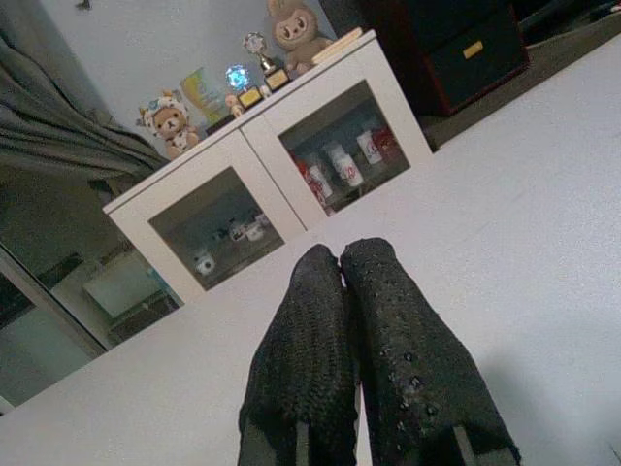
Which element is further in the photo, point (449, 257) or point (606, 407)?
point (449, 257)

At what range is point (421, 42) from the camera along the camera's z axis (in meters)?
0.874

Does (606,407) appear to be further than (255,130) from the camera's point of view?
No

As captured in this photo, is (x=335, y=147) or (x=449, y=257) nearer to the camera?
(x=449, y=257)

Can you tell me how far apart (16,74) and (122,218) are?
0.473 m

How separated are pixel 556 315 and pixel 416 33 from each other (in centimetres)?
82.2

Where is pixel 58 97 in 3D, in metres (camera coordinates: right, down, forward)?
(-0.638, -0.334, 0.976)

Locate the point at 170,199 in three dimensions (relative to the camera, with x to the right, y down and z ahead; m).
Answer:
(-0.319, -0.070, 0.873)

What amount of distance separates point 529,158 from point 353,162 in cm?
61.7

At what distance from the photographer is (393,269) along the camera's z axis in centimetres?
7.9

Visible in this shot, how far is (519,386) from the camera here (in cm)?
18.7

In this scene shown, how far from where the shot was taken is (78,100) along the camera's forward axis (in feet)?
3.359

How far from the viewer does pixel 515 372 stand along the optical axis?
0.194 metres

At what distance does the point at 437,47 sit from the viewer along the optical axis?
880mm

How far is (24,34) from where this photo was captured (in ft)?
3.126

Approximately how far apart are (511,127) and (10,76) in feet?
3.691

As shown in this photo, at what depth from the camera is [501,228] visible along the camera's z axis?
0.299m
